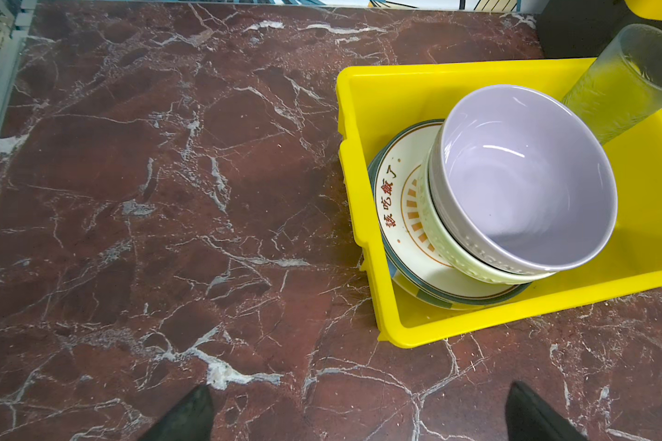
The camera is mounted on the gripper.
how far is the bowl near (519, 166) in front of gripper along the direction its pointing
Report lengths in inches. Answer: approximately 9.3in
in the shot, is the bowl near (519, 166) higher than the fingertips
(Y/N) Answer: Y
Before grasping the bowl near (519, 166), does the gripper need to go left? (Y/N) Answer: N
